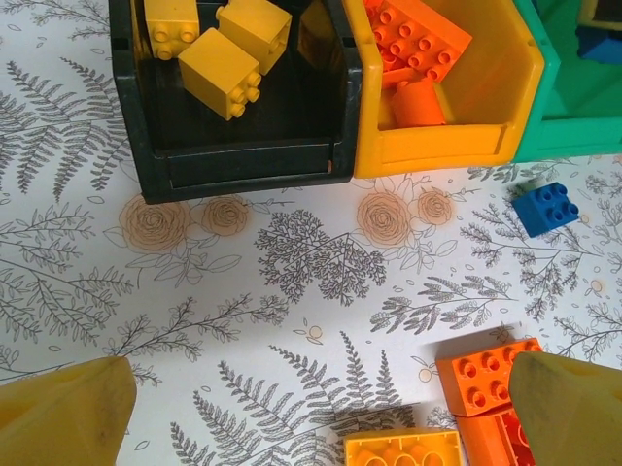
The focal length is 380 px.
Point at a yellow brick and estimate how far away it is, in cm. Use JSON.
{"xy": [221, 75], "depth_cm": 22.8}
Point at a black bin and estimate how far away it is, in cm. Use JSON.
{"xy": [229, 149], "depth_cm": 20.2}
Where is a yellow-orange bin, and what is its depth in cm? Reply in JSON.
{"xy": [487, 92], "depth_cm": 26.4}
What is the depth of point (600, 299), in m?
0.280
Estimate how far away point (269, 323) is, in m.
0.222
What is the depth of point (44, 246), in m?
0.208
